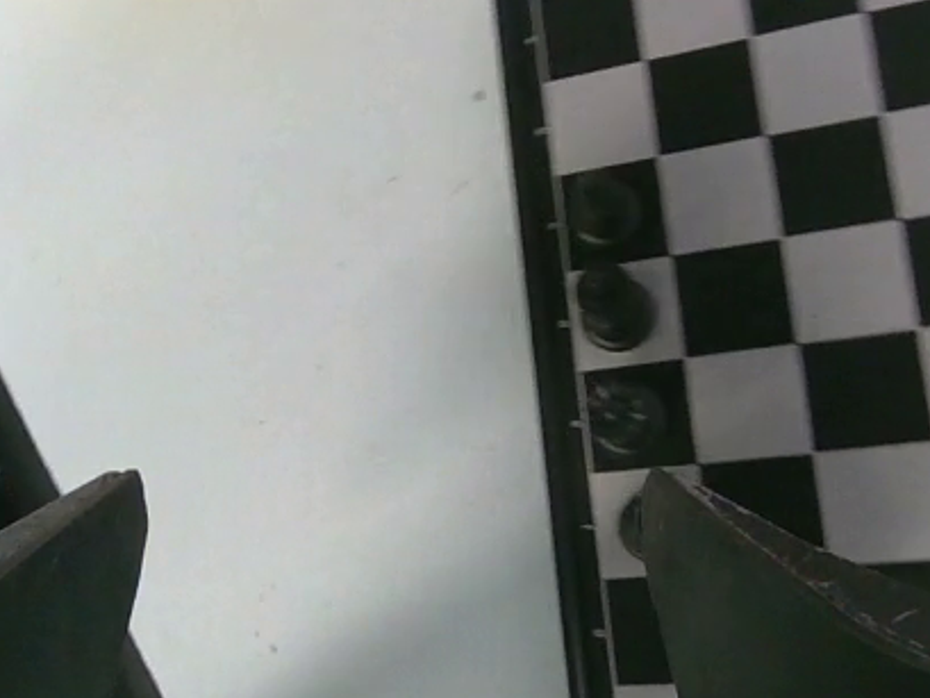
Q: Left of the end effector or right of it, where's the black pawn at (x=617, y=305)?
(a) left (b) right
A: (b) right
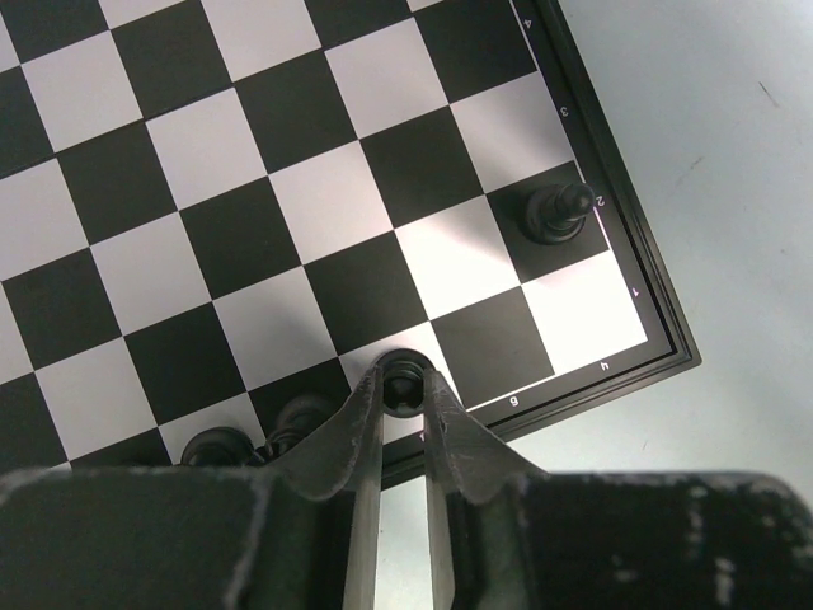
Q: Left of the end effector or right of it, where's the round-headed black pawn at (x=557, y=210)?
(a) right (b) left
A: (a) right
